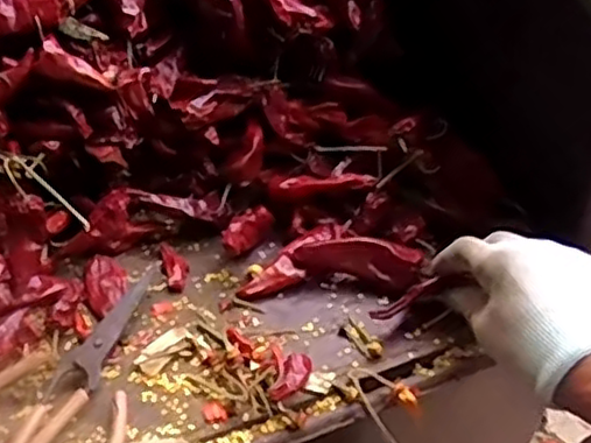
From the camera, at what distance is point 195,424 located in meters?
0.480

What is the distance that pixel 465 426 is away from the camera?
2.900 ft

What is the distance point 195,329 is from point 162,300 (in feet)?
0.129

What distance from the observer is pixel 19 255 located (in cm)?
53.3

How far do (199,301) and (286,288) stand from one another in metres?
0.067

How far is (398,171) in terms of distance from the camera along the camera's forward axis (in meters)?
0.625

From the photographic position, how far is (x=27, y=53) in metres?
0.522

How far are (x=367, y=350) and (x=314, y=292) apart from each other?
0.231 ft

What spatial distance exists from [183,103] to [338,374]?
0.245m

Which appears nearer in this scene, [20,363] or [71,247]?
[20,363]

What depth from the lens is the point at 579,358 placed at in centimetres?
44.5

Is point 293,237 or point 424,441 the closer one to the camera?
point 293,237

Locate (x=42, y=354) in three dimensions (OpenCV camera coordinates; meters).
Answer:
(-0.177, 0.094, 0.509)

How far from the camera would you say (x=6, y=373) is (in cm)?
49.7

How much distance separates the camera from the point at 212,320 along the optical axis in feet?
1.811

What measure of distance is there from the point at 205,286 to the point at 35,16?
240 mm

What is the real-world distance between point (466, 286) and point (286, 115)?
0.210 m

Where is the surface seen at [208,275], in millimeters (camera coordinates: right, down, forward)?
(-69, 43, 583)

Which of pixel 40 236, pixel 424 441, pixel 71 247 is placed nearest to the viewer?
pixel 40 236

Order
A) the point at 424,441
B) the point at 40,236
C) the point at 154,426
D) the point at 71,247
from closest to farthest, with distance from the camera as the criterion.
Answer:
1. the point at 154,426
2. the point at 40,236
3. the point at 71,247
4. the point at 424,441

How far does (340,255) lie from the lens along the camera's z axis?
0.575 metres

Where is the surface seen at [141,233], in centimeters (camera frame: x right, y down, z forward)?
(-12.6, 1.0, 60.0)

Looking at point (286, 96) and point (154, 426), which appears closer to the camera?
point (154, 426)
